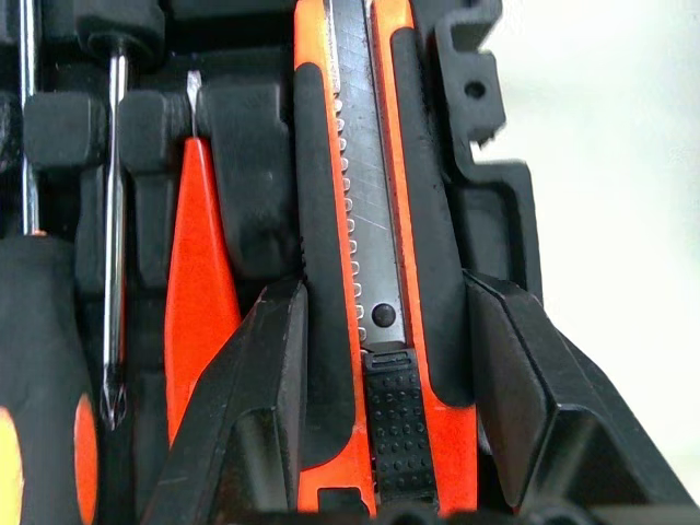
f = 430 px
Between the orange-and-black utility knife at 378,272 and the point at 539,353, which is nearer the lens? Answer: point at 539,353
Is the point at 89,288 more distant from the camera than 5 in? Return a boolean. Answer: false
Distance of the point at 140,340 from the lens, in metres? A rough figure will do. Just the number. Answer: 0.10
